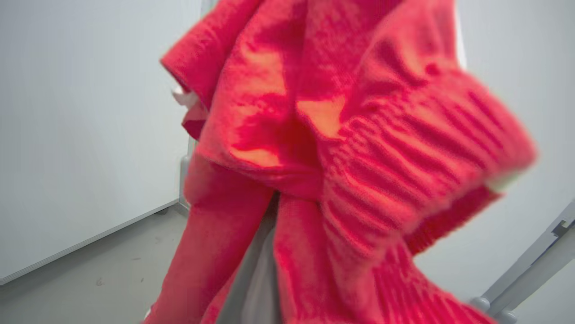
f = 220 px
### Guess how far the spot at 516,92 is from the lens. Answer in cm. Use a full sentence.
The spot at 516,92 lies at roughly 42.5 cm from the camera.

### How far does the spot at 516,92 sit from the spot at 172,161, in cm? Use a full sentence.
The spot at 172,161 and the spot at 516,92 sit about 88.2 cm from each other.

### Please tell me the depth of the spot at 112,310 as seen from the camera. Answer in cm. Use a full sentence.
The spot at 112,310 is at a depth of 50.9 cm.

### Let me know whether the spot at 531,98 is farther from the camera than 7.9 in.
yes

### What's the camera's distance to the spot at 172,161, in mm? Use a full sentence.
The estimated depth of the spot at 172,161 from the camera is 693 mm.

